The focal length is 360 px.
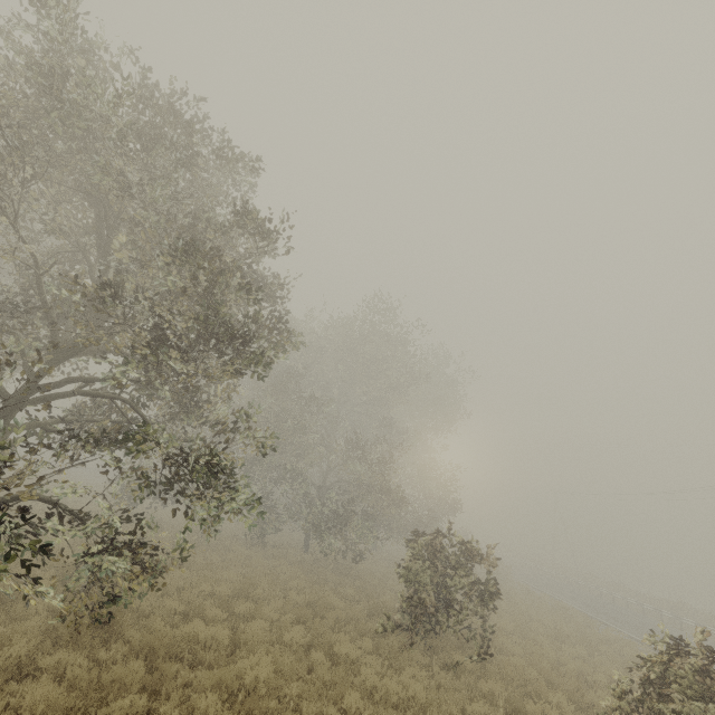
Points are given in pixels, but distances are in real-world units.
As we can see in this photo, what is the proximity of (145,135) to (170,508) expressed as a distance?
27.8 metres

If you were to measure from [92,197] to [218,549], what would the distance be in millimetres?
15351

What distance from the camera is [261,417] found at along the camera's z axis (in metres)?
19.3

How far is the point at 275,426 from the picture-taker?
63.2ft

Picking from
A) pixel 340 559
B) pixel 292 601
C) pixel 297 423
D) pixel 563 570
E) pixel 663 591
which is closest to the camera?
pixel 292 601

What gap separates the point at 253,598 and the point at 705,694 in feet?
37.2

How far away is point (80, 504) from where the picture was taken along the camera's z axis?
20516 millimetres

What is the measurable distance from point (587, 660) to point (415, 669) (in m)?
9.99

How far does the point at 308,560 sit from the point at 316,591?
23.6 feet

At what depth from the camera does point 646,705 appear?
7.20 m

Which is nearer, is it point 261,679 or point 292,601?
point 261,679

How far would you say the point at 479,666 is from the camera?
32.1ft

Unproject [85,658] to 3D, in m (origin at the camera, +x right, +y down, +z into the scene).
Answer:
(-4.93, 5.46, 6.48)

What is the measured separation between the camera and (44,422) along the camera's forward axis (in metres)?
7.77

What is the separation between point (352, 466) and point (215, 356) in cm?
1533

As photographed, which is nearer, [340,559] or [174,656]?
[174,656]

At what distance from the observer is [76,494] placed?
6.34 metres

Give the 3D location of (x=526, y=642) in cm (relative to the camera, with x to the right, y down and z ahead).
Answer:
(603, 1017, 1274)

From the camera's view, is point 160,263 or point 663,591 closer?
point 160,263

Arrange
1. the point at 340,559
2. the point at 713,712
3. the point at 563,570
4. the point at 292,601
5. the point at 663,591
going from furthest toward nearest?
the point at 663,591 > the point at 563,570 > the point at 340,559 > the point at 292,601 > the point at 713,712

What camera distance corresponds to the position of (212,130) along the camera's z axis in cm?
857

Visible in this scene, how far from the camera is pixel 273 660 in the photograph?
7574 mm
